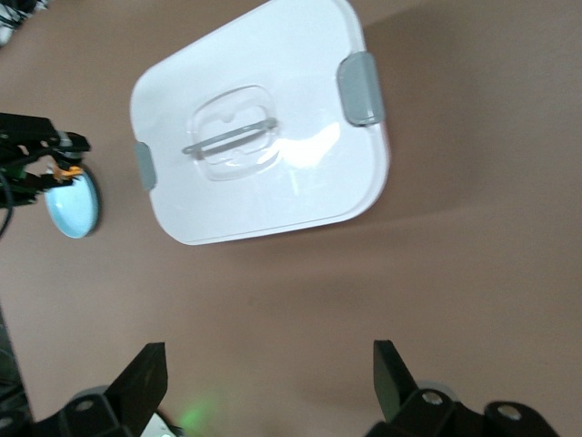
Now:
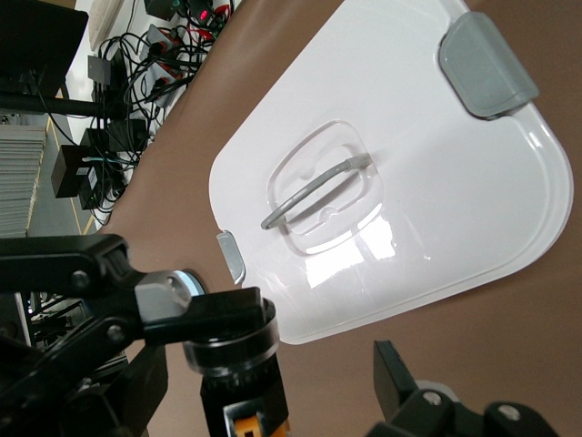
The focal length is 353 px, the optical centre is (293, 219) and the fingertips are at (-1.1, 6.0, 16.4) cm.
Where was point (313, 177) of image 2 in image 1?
[232, 124]
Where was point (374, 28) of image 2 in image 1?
[301, 28]
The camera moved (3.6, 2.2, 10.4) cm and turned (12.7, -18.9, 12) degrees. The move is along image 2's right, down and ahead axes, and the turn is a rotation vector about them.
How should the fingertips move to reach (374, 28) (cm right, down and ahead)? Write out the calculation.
Same point in image 1: (301, 28)
Lens distortion: small
Corrected for the turn = (301, 28) rotated by (-12.7, 18.9, -12) degrees = (385, 104)
Shift in y = 104 - 28 = 76 px
Pixels from centre = 104 - 219 = -115 px
Depth = (focal length * move down - pixels from centre * move ahead) / shift = (353 * 2.2 - (-115) * 10.4) / 76 = (776.6 - (-1196)) / 76 = 1972.6 / 76 = 26.0 cm
Right of the camera ≈ 6.1 cm
Down from the camera ≈ -14.2 cm
From the fingertips = (right, down, depth) - fingertips = (6.1, -14.2, 26.0) - (-1.1, 6.0, 16.4) = (7.2, -20.2, 9.6) cm
Between the fingers? no
